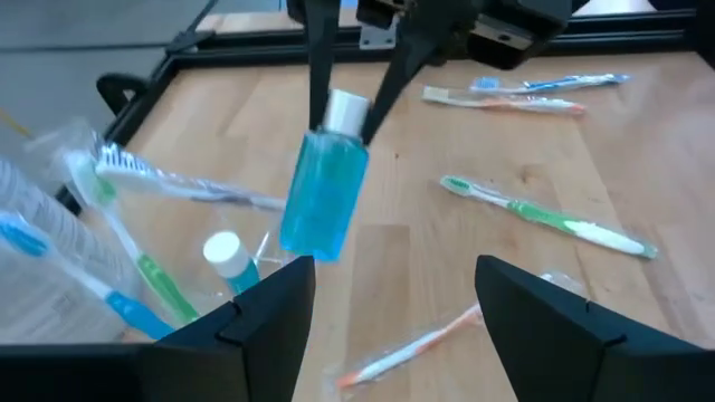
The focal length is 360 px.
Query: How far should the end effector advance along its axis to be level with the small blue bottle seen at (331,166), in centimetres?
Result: About 7.8 cm.
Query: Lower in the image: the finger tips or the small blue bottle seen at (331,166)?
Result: In the image, the finger tips appear lower than the small blue bottle seen at (331,166).
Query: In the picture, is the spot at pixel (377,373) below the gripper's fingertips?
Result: Yes.
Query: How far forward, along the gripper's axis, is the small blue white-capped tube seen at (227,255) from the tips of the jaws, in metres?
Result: I'd say 0.095 m.
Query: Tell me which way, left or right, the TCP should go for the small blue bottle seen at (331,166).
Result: I'd say left.
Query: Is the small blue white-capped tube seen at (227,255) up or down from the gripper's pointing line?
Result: Shift down.
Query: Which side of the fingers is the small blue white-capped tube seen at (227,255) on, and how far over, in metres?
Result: From here, 0.090 m left.
